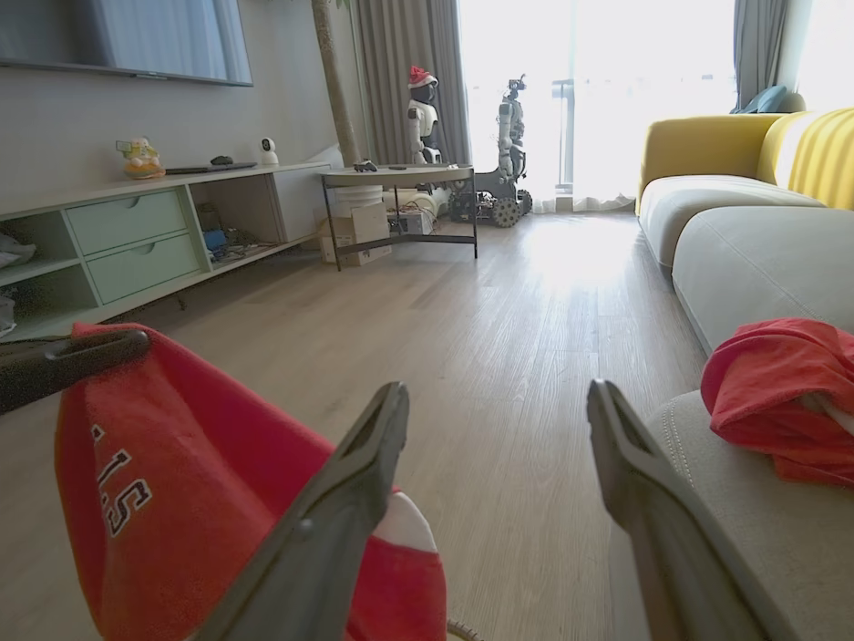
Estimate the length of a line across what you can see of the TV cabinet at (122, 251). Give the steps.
Physical span ≈ 41.0 cm
Opposite edges: (112, 185), (131, 308)
Span in the image = √((131 - 112)² + (308 - 185)²) = 124 px
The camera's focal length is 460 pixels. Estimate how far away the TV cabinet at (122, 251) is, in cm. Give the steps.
Depth = focal length × physical span / span in the image = 460 × 41.0 / 124 = 152.1 cm
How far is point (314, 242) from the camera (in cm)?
281.8
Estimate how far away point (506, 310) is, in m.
1.77
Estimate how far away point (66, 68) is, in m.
1.55
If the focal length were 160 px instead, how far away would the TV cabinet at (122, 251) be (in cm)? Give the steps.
Depth = focal length × physical span / span in the image = 160 × 41.0 / 124 = 52.9 cm
